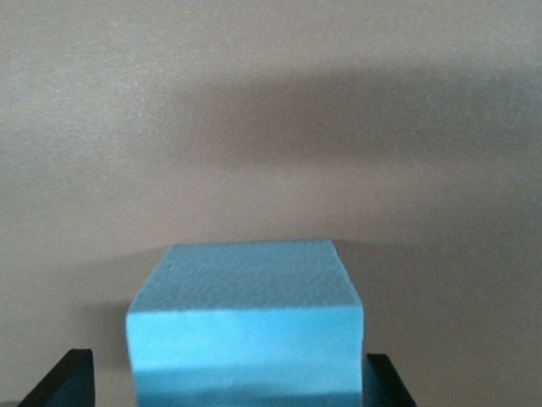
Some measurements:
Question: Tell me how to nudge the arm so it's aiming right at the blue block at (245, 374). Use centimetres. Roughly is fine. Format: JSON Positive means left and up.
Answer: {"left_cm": -1, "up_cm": 3}

